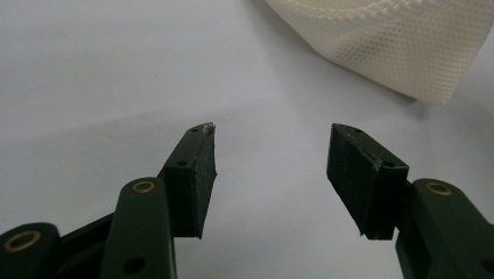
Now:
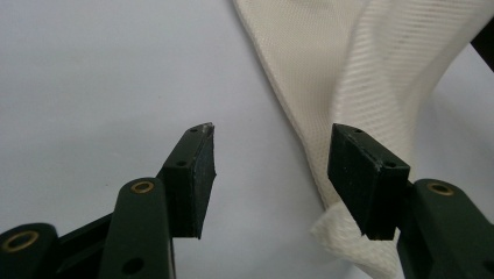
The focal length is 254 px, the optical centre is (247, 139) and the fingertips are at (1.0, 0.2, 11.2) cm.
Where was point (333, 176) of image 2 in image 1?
[334, 175]
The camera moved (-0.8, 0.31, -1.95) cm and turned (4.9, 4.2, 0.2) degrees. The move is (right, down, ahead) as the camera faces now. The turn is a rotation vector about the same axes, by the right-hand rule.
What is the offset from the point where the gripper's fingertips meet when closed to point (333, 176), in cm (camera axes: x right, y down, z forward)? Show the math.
Match in image 1: (334, 175)
Lens distortion: small
Corrected for the turn = (334, 175) rotated by (-4.9, -4.2, -0.2) degrees = (315, 196)
Shift in y = 196 - 176 = 20 px
Pixels from centre = 196 - 139 = 57 px
Depth = (focal length * move down - pixels from centre * move ahead) / shift = (254 * 0.31 - 57 * (-1.95)) / 20 = (78.74 - (-111.15)) / 20 = 189.89 / 20 = 9.5 cm
Right of the camera = (x - centre x) * depth / focal length = (333 - 247) * 9.5 / 254 = 3.2 cm
Down from the camera = (y - centre y) * depth / focal length = (176 - 139) * 9.5 / 254 = 1.4 cm
From the fingertips = (right, down, depth) - fingertips = (3.2, 1.4, 9.5) - (1.0, 0.2, 11.2) = (2.2, 1.2, -1.7) cm
Between the fingers? maybe
